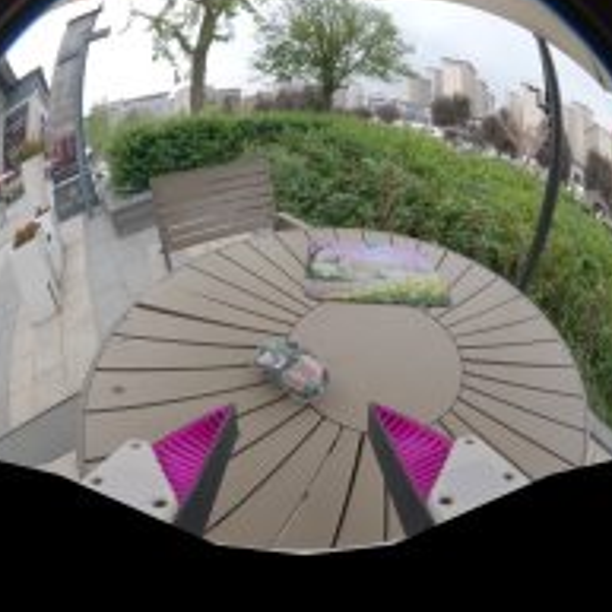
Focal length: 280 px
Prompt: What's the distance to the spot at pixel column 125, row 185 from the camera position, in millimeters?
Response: 2544 mm

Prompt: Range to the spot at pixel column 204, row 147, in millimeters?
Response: 2894 mm

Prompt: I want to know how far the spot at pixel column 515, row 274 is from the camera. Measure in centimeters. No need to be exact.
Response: 130 cm

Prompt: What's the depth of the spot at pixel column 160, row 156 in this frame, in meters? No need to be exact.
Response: 2.60 m

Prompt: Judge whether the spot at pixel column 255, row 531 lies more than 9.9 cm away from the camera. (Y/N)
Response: Y

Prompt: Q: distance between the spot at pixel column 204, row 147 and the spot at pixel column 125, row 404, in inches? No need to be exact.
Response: 139 in

